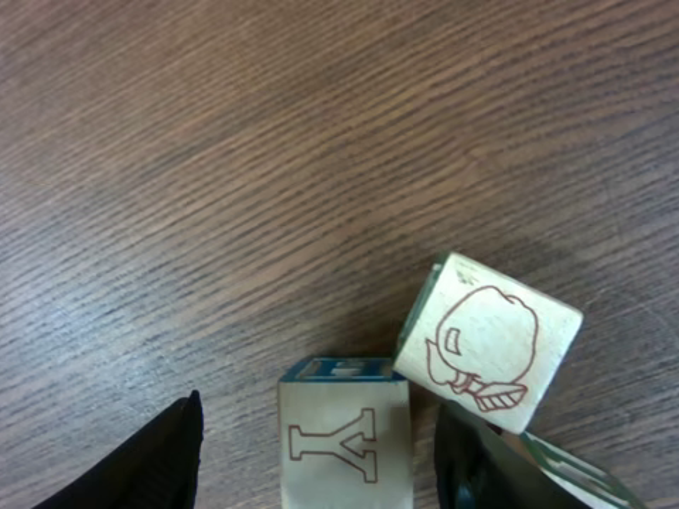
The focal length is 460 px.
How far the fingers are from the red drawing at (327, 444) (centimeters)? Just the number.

1.1

